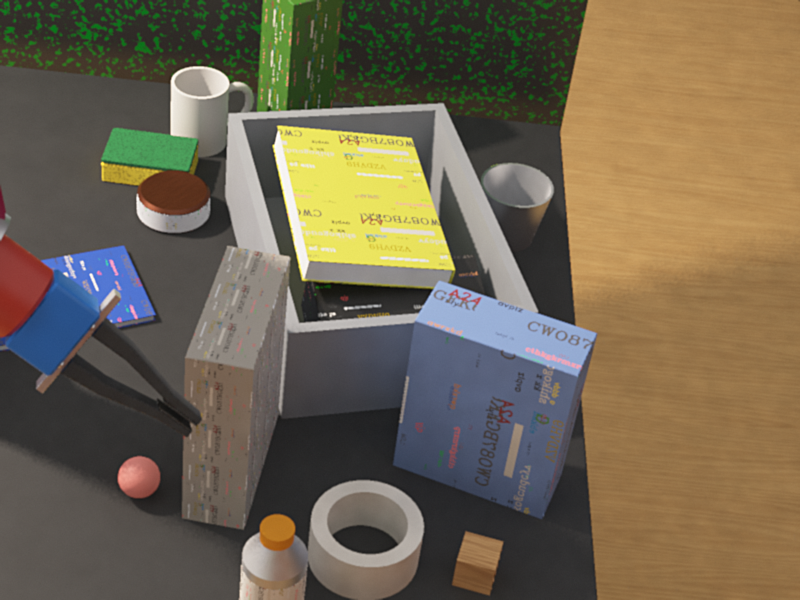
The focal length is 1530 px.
| z offset the sponge at (146, 155) from the point at (255, 595) | 51 cm |
| the box at (234, 386) distance from viewpoint | 134 cm |
| d(the sponge at (146, 155), the box at (234, 386)) | 58 cm |
| the block at (477, 563) range from camera | 141 cm |
| farther of the point at (254, 587) and the cup at (518, 193) | the cup at (518, 193) |
| depth order the point at (155, 376) vs the point at (396, 222) - farther | the point at (396, 222) |
| estimated depth of the point at (400, 302) | 161 cm |
